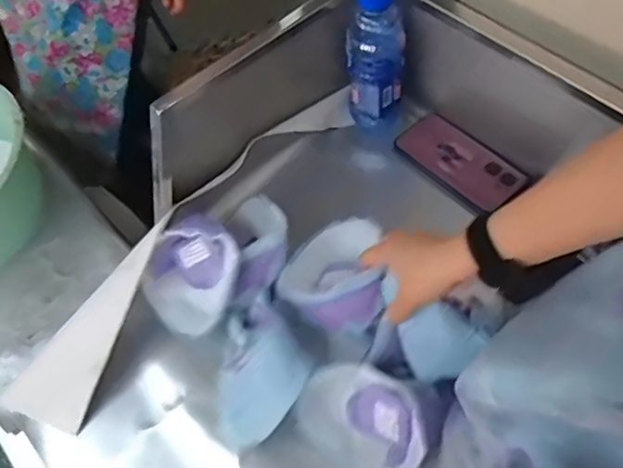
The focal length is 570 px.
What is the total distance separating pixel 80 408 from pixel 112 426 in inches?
1.63

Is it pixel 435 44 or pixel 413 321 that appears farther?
pixel 435 44

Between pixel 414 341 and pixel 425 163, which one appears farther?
pixel 425 163

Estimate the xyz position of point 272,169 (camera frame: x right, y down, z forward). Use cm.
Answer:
(-5.7, -9.4, 82.9)

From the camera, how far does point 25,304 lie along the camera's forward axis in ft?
2.398

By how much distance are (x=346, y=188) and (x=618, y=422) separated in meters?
0.521

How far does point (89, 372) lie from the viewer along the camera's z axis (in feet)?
2.092

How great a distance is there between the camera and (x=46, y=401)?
628 mm

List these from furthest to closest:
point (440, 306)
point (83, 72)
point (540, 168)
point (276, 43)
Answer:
point (83, 72) > point (276, 43) > point (540, 168) > point (440, 306)

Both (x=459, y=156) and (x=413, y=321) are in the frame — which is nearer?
(x=413, y=321)

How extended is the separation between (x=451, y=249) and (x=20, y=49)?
785 mm

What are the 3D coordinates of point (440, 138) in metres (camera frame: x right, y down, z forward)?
(0.171, -0.126, 0.753)

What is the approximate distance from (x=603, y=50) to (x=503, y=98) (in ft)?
0.362

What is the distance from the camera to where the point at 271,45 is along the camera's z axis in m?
0.774

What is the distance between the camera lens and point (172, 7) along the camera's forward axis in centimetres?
91.3

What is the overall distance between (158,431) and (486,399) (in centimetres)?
37.7

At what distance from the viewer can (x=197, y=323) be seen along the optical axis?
64.1 centimetres

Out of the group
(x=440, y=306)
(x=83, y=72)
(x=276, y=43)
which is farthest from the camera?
(x=83, y=72)

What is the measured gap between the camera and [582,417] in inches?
14.15

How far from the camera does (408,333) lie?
541 mm

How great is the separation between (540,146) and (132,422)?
1.819 ft

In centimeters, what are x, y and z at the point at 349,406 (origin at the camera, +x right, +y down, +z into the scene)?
(3.8, 17.0, 56.4)

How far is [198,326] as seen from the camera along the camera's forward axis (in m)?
0.640
